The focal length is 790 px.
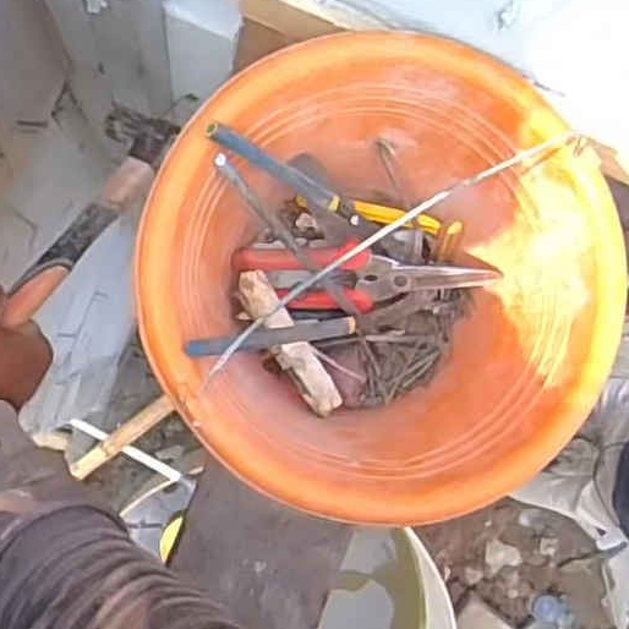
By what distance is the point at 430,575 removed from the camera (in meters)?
2.480

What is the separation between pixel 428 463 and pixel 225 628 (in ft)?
0.469

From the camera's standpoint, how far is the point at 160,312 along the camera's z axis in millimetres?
403

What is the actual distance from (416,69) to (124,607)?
31.6cm

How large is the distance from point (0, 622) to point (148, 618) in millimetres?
87

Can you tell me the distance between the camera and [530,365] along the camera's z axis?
0.472 meters

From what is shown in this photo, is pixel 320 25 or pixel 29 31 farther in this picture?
pixel 29 31

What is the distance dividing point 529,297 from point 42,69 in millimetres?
438

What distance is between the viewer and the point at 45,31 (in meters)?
0.633

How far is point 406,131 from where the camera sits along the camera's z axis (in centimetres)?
49.6

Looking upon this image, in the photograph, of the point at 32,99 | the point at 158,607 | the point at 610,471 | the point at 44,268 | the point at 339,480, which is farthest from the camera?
the point at 610,471

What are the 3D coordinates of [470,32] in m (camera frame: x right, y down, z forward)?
(0.081, -0.147, 0.423)

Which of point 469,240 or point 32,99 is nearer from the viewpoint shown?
point 469,240

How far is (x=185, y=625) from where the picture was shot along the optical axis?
1.229 feet

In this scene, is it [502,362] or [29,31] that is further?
[29,31]

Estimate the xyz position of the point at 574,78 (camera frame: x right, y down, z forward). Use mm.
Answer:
(142, -128, 445)

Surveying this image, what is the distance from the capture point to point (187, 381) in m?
0.400

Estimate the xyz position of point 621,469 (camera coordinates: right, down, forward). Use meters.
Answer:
(0.774, 0.395, 2.027)

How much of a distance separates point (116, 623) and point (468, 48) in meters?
0.339

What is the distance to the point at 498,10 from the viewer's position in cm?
39.4

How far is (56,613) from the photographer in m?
0.386

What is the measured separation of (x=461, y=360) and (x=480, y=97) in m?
0.192

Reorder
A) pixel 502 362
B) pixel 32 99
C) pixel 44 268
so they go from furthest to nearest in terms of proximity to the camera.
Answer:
pixel 32 99, pixel 44 268, pixel 502 362
